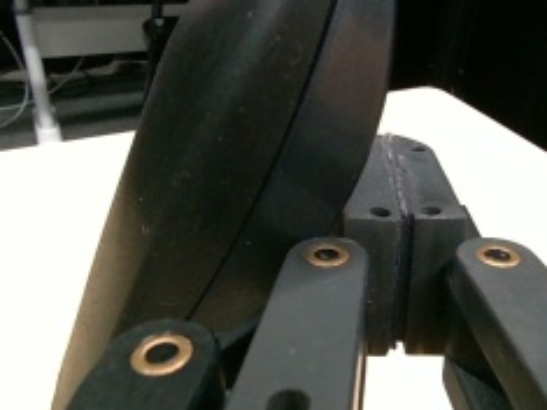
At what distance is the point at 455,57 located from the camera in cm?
134.2

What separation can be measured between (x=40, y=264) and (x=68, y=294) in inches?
1.48

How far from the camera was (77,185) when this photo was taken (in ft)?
1.43

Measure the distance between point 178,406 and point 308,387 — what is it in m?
0.01

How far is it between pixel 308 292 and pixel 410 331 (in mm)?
26

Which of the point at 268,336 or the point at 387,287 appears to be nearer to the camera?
the point at 268,336

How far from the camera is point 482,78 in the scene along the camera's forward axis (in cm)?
133.4

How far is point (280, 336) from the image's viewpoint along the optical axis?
6.0cm

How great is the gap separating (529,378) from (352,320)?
20 mm

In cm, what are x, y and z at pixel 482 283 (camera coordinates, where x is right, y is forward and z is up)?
(2.8, 6.5, -1.1)

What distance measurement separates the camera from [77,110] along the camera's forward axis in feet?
5.97

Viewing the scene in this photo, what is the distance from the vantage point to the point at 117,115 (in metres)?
1.81

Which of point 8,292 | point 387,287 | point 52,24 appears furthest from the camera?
point 52,24

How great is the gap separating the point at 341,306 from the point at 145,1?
1.94 meters

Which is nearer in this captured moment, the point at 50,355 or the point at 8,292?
the point at 50,355

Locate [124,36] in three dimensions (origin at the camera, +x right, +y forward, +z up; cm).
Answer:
(-45.8, 162.7, 52.9)

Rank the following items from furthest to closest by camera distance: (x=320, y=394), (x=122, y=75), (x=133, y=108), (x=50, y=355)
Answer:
(x=122, y=75) → (x=133, y=108) → (x=50, y=355) → (x=320, y=394)

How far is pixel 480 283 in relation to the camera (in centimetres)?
6.6

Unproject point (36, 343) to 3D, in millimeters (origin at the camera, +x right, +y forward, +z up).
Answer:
(-132, 310, -78)

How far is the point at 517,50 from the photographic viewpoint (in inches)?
47.15

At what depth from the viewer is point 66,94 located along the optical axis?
1904 mm

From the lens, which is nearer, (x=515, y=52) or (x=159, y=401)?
(x=159, y=401)
